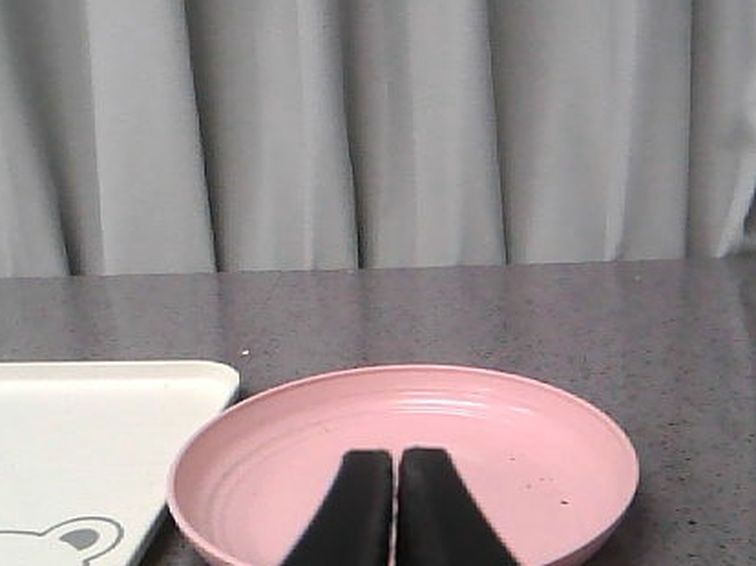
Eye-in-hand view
Q: lateral offset of the pink plate from the end effector's fingertips. I need it in centimeters. Answer in JSON. Use signs: + is right. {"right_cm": 7.4}
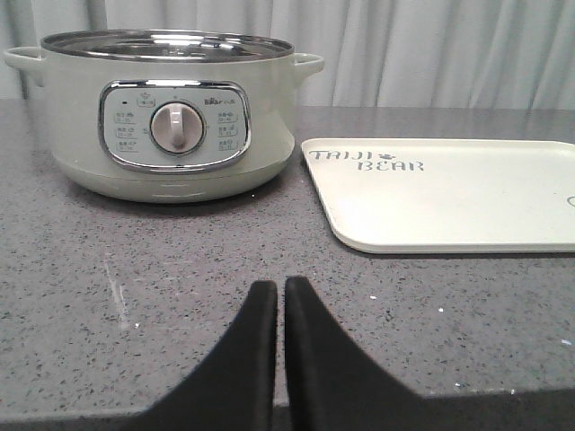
Q: lateral offset of the pot from the end effector's fingertips. I need it in centimeters. Answer in JSON. Count right as positive. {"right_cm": -8.3}
